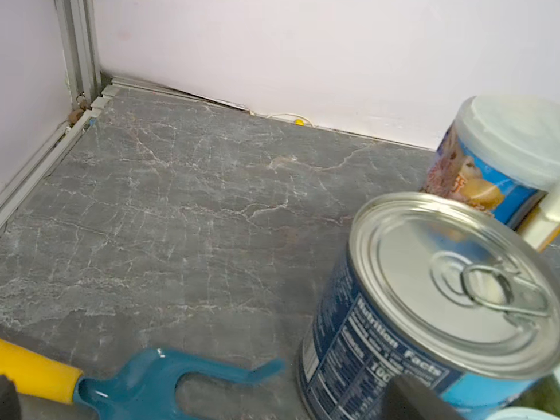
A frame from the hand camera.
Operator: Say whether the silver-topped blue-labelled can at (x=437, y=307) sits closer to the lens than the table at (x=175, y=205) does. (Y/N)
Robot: Y
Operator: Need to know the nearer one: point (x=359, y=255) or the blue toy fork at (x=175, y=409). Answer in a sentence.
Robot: Looking at point (x=359, y=255) and the blue toy fork at (x=175, y=409), what sits nearer the lens is point (x=359, y=255).
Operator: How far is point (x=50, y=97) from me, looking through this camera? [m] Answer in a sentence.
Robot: Point (x=50, y=97) has a depth from the camera of 0.394 m.
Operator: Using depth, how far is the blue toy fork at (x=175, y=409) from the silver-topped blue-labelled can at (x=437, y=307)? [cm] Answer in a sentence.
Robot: The direct distance between the blue toy fork at (x=175, y=409) and the silver-topped blue-labelled can at (x=437, y=307) works out to 14.6 cm.
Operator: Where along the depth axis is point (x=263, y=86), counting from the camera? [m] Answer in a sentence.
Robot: The depth of point (x=263, y=86) is 0.454 m.
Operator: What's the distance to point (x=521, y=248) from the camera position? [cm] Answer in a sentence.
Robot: Point (x=521, y=248) sits 20.4 cm from the camera.
